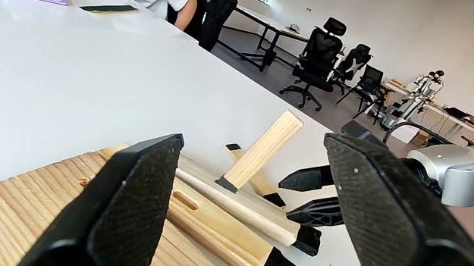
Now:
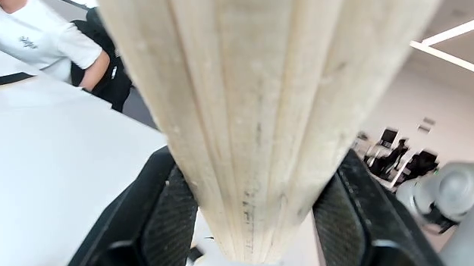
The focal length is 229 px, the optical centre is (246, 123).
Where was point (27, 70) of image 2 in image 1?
[132, 4]
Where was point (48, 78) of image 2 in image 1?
[148, 13]
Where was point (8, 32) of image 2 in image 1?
out of view
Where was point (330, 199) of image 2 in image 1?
on the gripper
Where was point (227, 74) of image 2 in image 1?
out of view
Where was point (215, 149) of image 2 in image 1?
out of view
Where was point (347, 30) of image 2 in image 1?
out of view
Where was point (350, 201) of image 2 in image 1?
on the gripper
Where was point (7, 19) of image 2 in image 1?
out of view
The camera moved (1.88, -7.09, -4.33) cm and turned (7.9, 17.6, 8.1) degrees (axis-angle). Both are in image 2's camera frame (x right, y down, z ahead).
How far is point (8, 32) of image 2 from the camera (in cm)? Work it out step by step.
In image 1: out of view, so can't triangulate
Estimated depth ~ 88.2 cm
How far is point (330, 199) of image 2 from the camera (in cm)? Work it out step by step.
In image 1: it moves with the camera, so can't triangulate
Estimated depth ~ 6.6 cm
